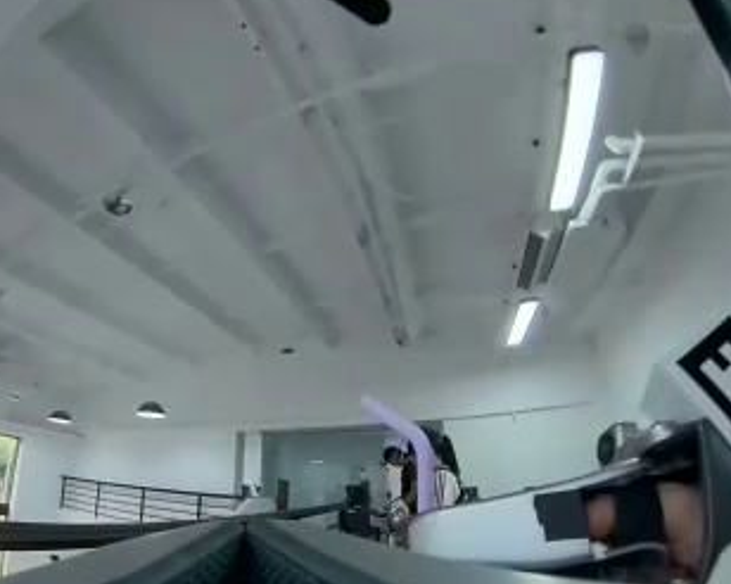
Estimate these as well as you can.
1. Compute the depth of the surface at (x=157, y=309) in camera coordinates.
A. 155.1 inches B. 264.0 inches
A
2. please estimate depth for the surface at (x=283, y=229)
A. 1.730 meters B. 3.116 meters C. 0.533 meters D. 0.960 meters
B
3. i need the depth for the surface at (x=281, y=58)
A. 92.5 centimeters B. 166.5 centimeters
B
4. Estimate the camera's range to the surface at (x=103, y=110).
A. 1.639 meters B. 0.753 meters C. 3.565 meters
A
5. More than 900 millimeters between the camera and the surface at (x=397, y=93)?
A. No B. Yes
B
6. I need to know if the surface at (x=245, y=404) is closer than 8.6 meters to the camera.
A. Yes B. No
A
